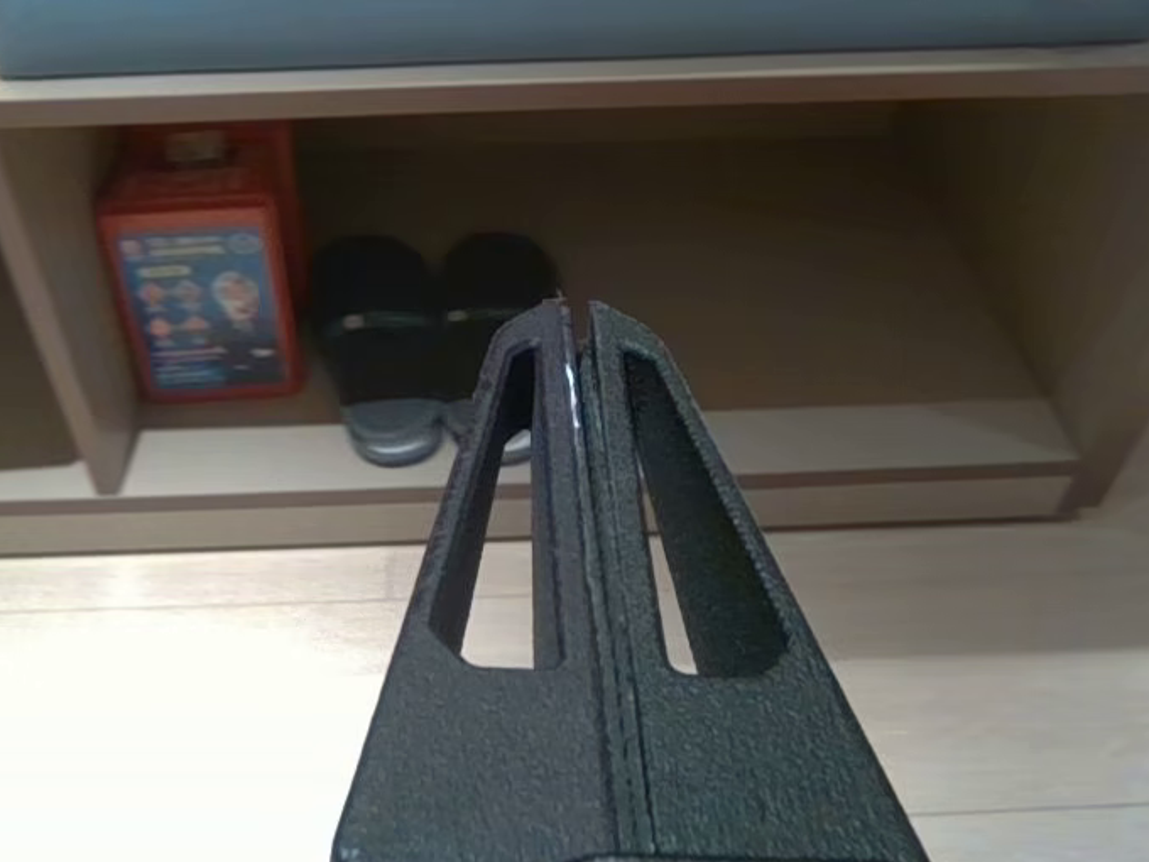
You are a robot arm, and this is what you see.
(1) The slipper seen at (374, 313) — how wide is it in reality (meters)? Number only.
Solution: 0.099
